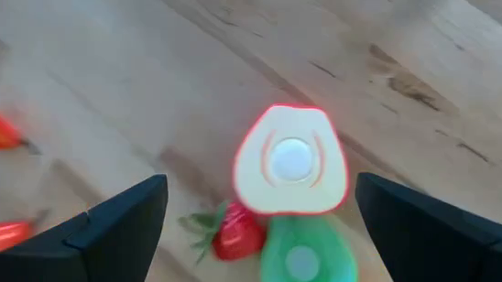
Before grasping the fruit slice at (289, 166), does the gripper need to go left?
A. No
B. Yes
A.

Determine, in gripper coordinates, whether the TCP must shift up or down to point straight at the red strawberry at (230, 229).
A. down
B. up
A.

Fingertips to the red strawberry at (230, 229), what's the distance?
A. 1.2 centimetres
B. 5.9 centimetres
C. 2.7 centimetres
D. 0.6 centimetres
B.

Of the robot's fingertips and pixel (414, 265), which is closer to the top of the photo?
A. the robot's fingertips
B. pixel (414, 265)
A.

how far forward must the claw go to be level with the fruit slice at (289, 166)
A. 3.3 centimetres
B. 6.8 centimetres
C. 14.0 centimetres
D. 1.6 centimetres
A.

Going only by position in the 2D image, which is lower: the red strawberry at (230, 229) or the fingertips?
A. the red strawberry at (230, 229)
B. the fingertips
A.

